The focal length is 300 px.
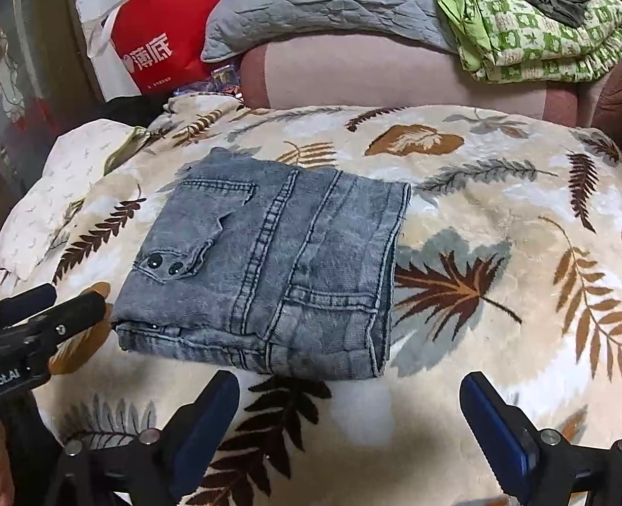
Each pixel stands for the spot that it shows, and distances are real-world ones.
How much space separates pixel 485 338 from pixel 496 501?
0.384 feet

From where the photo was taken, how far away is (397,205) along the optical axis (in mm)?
248

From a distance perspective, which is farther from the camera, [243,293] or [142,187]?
[142,187]

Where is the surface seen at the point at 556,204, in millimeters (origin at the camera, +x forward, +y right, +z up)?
(270, 286, 68)

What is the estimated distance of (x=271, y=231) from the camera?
233 millimetres

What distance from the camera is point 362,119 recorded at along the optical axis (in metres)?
0.497

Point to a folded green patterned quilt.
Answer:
[538,34]

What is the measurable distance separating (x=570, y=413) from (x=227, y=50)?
0.878 meters

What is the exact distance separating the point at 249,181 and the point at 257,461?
24.3 cm

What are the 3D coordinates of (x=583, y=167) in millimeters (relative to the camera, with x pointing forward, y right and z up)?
(317, 415, 152)

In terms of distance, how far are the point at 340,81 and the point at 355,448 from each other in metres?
0.651

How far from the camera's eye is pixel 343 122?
49.3cm

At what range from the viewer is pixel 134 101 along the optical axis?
2.195ft

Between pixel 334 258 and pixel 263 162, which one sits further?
pixel 263 162

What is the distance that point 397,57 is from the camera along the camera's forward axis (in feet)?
1.684

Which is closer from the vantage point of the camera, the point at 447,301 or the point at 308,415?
the point at 308,415

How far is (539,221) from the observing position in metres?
0.217

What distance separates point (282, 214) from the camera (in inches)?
9.65

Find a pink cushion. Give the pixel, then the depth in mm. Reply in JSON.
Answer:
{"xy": [390, 73], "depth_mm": 535}
